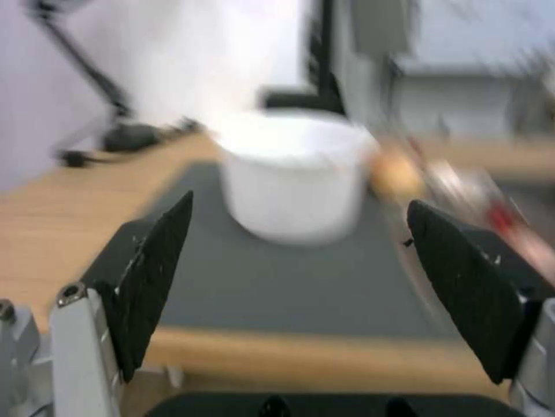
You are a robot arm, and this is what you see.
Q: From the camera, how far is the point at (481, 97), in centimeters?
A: around 286.4 cm
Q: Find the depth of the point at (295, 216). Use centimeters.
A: around 35.4 cm
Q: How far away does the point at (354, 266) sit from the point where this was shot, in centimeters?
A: around 33.8 cm
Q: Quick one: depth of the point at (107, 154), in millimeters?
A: around 660 mm
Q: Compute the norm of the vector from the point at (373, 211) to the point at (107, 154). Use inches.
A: around 23.7 in
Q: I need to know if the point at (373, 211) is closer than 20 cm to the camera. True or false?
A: false
